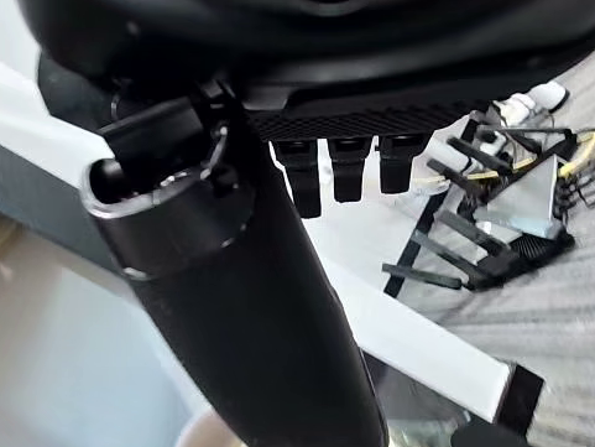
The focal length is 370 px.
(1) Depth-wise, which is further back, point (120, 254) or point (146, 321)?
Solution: point (146, 321)
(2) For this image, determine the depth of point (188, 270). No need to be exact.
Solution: around 65 mm
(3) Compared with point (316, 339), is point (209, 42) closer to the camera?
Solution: yes
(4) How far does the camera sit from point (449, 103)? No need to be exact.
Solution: around 63 mm
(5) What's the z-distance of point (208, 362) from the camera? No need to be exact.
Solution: around 75 mm
